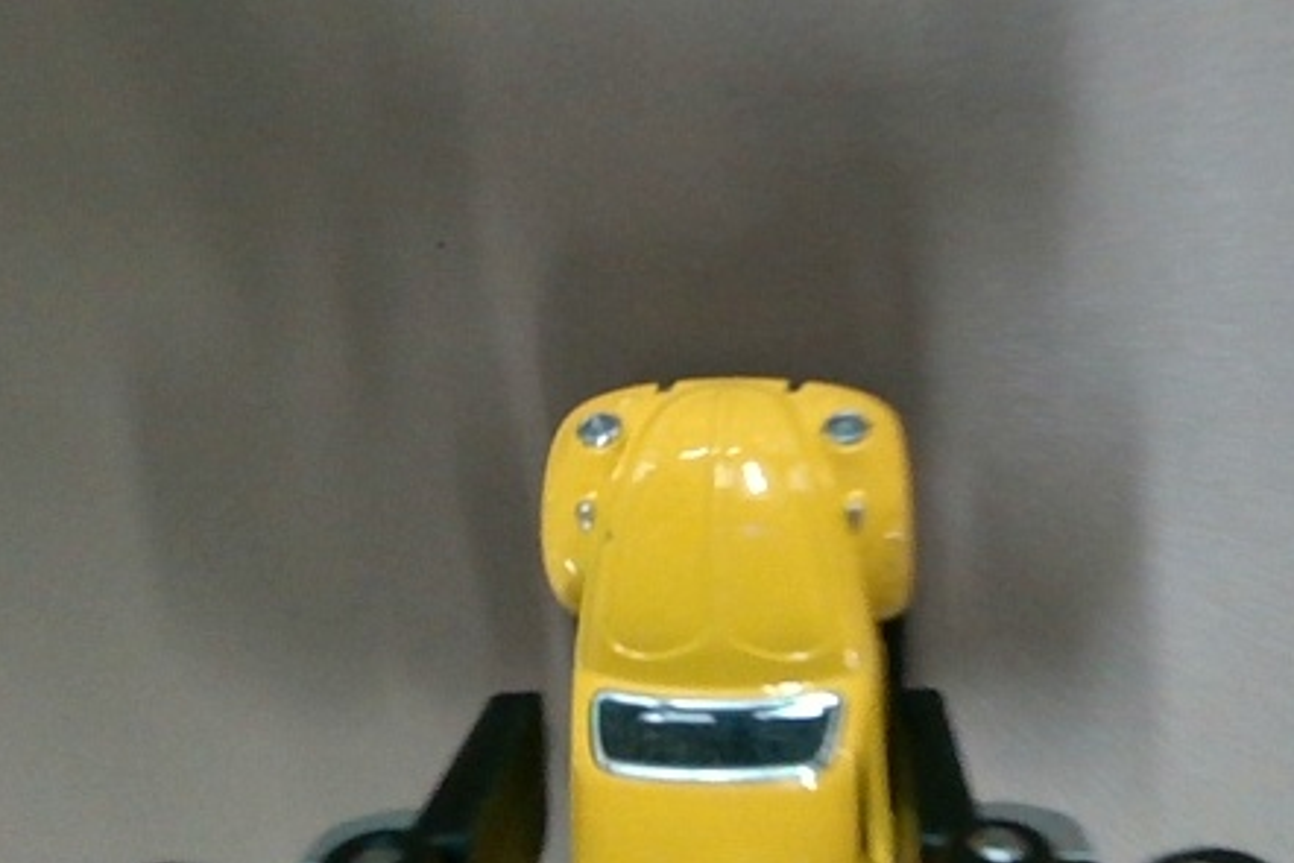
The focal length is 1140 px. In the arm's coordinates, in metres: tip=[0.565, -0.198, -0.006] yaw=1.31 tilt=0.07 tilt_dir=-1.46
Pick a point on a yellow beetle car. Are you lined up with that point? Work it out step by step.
Yellow beetle car: pixel (727, 650)
Spot straight below the gripper: (717, 741)
Offset right in the image ≈ 0.005 m
Offset up in the image ≈ 0.025 m
Image right, in the arm's axes = (cos(yaw), sin(yaw)) = (cos(1.31), sin(1.31)) = (0.258, 0.966)
Image up, in the arm's axes = (-sin(yaw), cos(yaw)) = (-0.966, 0.258)
Move = offset right × image right + offset up × image up = 0.005 × (0.258, 0.966) + 0.025 × (-0.966, 0.258) = (-0.023, 0.011) m
Target = tip + move = (0.565, -0.198) + (-0.023, 0.011) = (0.542, -0.187) m
Length of the move = √((-0.023)² + 0.011²) = 0.025 m
Lined up (within 0.02 m)? 0.025 ≥ 0.02, so no
